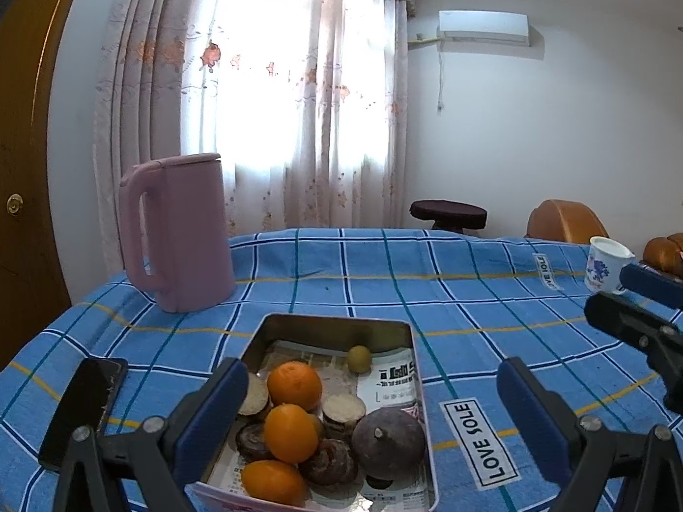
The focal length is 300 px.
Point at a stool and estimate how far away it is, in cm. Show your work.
Pixel: (452, 216)
Opposite edges: (409, 209), (485, 222)
Size in pixels = √((485 − 409)² + (222 − 209)²) = 77 px
Actual size ≈ 58.2 cm
Depth = focal length × actual size / size in pixels = 300 × 58.2 / 77 = 226.8 cm
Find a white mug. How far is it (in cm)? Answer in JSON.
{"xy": [607, 256], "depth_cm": 43.7}
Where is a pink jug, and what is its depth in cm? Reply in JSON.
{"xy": [189, 276], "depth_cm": 35.8}
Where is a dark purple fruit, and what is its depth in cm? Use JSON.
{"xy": [389, 440], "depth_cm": 16.1}
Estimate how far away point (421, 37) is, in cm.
211.7
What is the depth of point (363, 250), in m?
0.515
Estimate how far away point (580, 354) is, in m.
0.304
